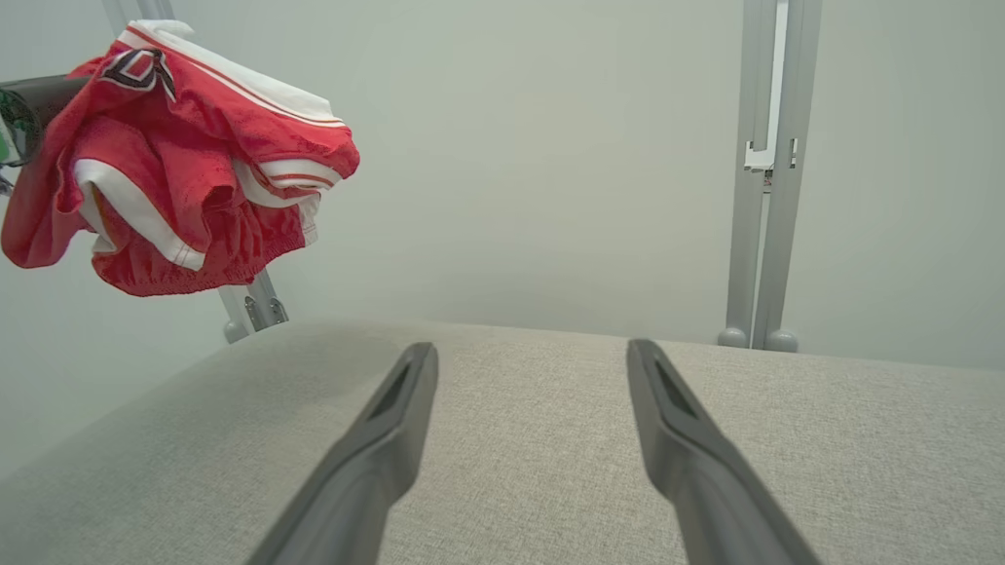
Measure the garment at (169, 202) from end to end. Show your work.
Actual size ≈ 19.5 cm
Opposite edges: (122, 290), (242, 67)
Apparent size = √((242 - 122)² + (290 - 67)²) = 253 px
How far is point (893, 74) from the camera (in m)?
0.517
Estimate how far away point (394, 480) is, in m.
0.084
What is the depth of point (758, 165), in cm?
61.2
